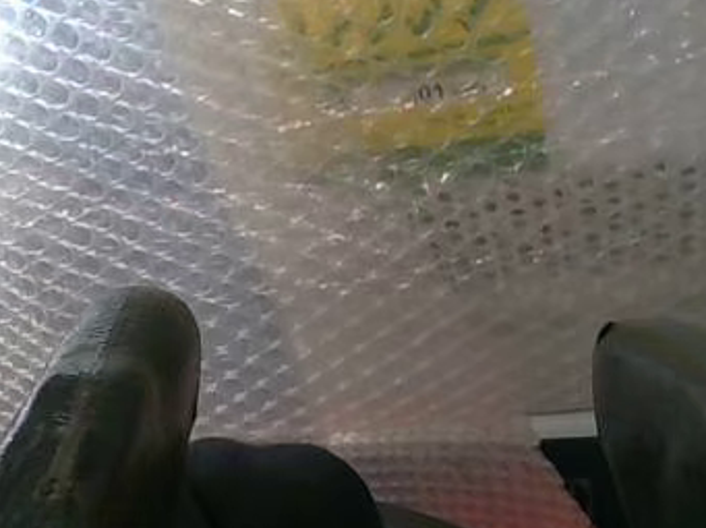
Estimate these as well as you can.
1. Need depth of the spot at pixel (239, 34) from the camera.
[a] 115 mm [b] 225 mm [c] 82 mm [d] 161 mm
[b]
2. Need depth of the spot at pixel (27, 7) from the camera.
[a] 399 mm [b] 229 mm
[b]
3. Need depth of the spot at pixel (191, 56) from the camera.
[a] 123 mm [b] 431 mm [c] 65 mm [d] 230 mm
[d]
4. Need depth of the spot at pixel (106, 172) from the camera.
[a] 251 mm [b] 152 mm [c] 93 mm [d] 413 mm
[a]
5. Need depth of the spot at pixel (582, 88) from the camera.
[a] 228 mm [b] 347 mm
[a]
6. Need depth of the spot at pixel (649, 475) from the camera.
[a] 185 mm [b] 85 mm
[b]
7. What's the camera depth reading for the spot at pixel (479, 249)?
[a] 252 mm [b] 122 mm
[a]
8. What's the as-the-crow-flies distance from the spot at pixel (239, 34) to the spot at pixel (27, 7)?
[a] 37 mm [b] 60 mm
[b]
